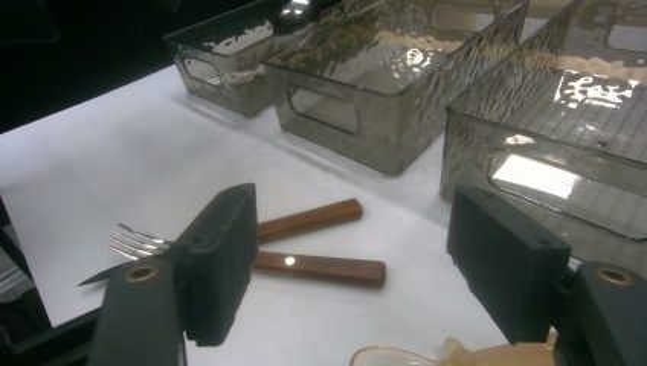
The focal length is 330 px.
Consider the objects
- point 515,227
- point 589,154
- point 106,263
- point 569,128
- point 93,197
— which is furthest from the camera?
point 93,197

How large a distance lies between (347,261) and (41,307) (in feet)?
0.74

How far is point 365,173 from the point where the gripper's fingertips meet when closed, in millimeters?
179

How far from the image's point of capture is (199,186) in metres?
0.31

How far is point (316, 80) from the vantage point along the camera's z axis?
26.9 cm

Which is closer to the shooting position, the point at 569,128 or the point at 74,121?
the point at 569,128

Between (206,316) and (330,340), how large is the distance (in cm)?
13.5

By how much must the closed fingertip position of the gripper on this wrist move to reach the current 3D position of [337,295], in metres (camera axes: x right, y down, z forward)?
(0.000, 0.063, 0.094)

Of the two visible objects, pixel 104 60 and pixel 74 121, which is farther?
pixel 104 60

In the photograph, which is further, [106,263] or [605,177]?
[106,263]

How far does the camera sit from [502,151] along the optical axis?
0.19 m

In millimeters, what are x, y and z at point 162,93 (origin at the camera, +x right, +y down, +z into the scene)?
(-233, -130, 479)

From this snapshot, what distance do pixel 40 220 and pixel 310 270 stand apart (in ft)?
0.88

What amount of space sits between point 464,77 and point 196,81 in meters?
0.32

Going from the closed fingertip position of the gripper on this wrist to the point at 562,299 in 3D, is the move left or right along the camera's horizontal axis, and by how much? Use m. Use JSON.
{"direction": "right", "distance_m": 0.039}

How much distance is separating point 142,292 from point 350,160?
10.02 inches

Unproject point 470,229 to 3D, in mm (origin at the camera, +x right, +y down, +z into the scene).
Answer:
(39, 12, 88)

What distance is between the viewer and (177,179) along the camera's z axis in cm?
32.1

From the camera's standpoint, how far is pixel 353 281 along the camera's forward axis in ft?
0.67

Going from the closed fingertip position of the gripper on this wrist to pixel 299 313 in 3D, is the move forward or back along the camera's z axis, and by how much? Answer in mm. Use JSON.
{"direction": "forward", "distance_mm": 88}

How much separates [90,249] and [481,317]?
288 millimetres

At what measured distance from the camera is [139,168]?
343mm

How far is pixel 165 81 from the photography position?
510 mm

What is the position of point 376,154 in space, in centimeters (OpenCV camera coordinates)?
(4.4, -2.3, 27.5)

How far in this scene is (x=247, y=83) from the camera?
1.200 feet

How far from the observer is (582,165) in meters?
0.17

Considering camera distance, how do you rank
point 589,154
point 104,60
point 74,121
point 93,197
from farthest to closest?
1. point 104,60
2. point 74,121
3. point 93,197
4. point 589,154
